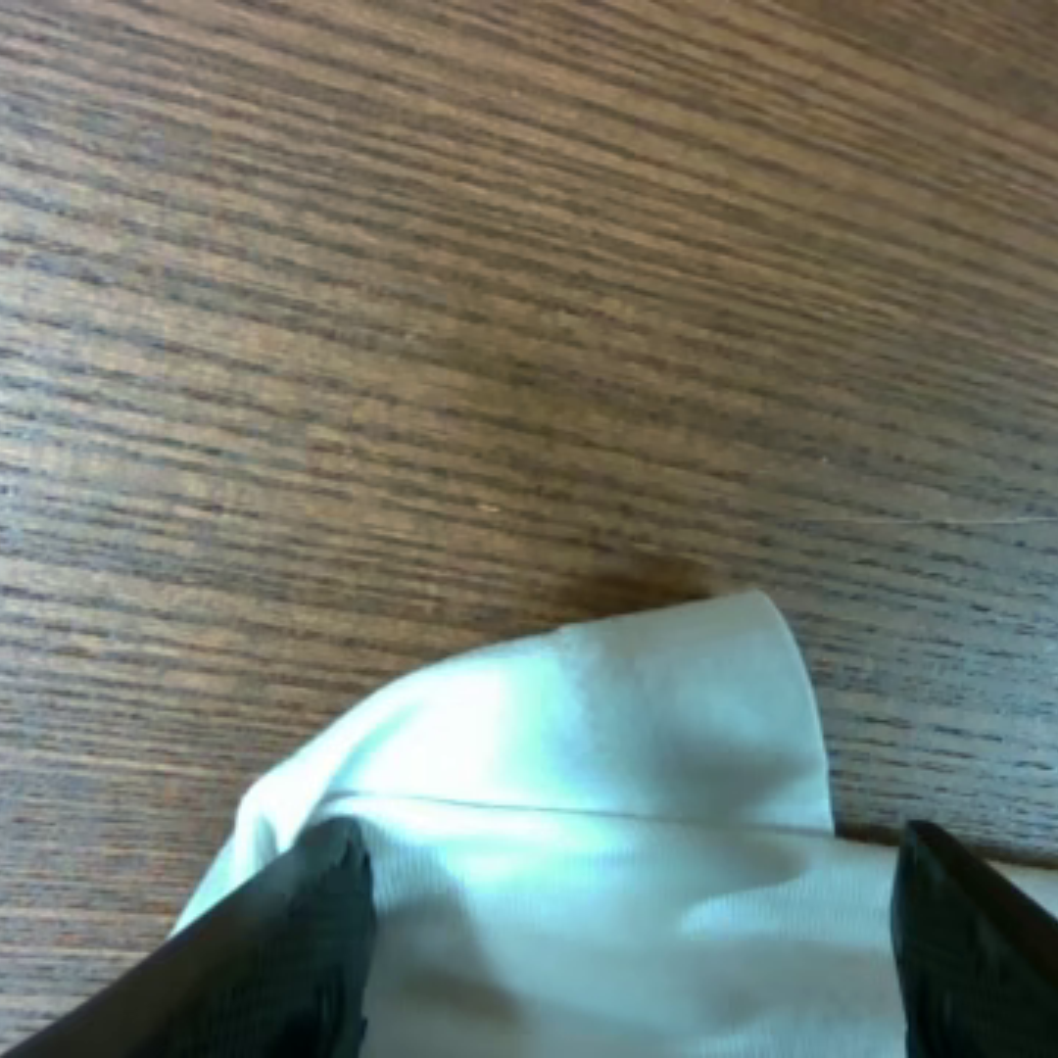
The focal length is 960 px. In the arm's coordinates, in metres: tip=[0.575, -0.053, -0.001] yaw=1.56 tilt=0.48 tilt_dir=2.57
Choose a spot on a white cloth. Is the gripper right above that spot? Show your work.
White cloth: pixel (630, 900)
Going straight down, the gripper lands at: (607, 836)
Error right in the picture ≈ 0.003 m
Error up in the picture ≈ -0.008 m
Picture right, in the arm's axes = (cos(yaw), sin(yaw)) = (cos(1.56), sin(1.56)) = (0.011, 1.000)
Picture up, in the arm's axes = (-sin(yaw), cos(yaw)) = (-1.000, 0.011)
Move = error right × picture right + error up × picture up = 0.003 × (0.011, 1.000) + (-0.008) × (-1.000, 0.011) = (0.008, 0.003) m
Target = tip + move = (0.575, -0.053) + (0.008, 0.003) = (0.583, -0.050) m
Length of the move = √(0.008² + 0.003²) = 0.009 m
Lined up (within 0.02 m)? 0.009 < 0.02, so yes
